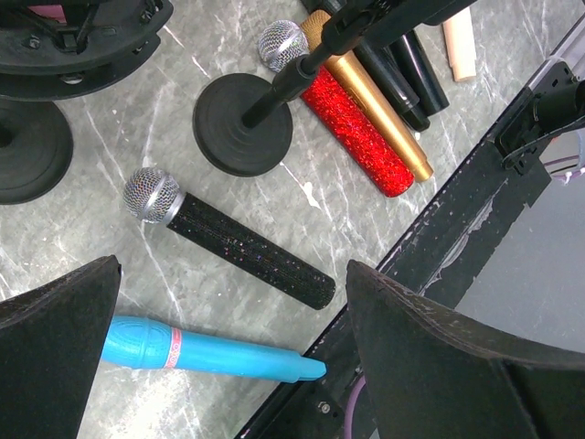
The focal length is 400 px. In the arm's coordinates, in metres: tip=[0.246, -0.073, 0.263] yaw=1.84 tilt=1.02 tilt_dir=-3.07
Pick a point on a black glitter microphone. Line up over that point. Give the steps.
Black glitter microphone: pixel (158, 201)
Going straight down, the gripper lands at: (162, 263)
Gap right in the image ≈ -0.010 m
Gap up in the image ≈ 0.055 m
Image right, in the arm's axes = (cos(yaw), sin(yaw)) = (cos(1.84), sin(1.84)) = (-0.266, 0.964)
Image up, in the arm's axes = (-sin(yaw), cos(yaw)) = (-0.964, -0.266)
Move = gap right * image right + gap up * image up = -0.010 * (-0.266, 0.964) + 0.055 * (-0.964, -0.266) = (-0.050, -0.024) m
Goal = tip + move = (0.246, -0.073) + (-0.050, -0.024) = (0.196, -0.097) m
Distance to move = sqrt((-0.050)^2 + (-0.024)^2) = 0.055 m
Lined up to begin with (within 0.02 m)? 0.055 >= 0.02, so no
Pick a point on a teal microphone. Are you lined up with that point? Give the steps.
Teal microphone: pixel (147, 345)
Going straight down, the gripper lands at: (162, 263)
Gap right in the image ≈ -0.014 m
Gap up in the image ≈ -0.070 m
Image right, in the arm's axes = (cos(yaw), sin(yaw)) = (cos(1.84), sin(1.84)) = (-0.266, 0.964)
Image up, in the arm's axes = (-sin(yaw), cos(yaw)) = (-0.964, -0.266)
Move = gap right * image right + gap up * image up = -0.014 * (-0.266, 0.964) + (-0.070) * (-0.964, -0.266) = (0.071, 0.005) m
Goal = tip + move = (0.246, -0.073) + (0.071, 0.005) = (0.317, -0.068) m
Distance to move = sqrt(0.071^2 + 0.005^2) = 0.071 m
Lined up (within 0.02 m)? 0.071 >= 0.02, so no
